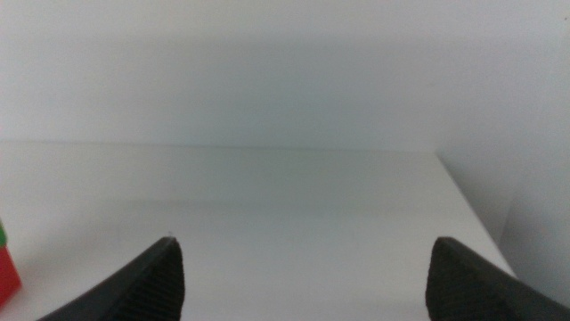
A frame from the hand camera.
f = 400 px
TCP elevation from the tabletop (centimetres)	19.7
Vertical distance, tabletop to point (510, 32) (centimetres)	18.7
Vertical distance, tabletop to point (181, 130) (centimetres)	2.6
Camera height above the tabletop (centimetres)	28.0
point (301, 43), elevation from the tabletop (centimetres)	16.7
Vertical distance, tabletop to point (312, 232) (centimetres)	0.0
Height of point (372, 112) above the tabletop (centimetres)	6.6
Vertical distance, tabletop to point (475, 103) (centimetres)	8.4
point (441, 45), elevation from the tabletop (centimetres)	16.7
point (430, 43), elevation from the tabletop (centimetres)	17.0
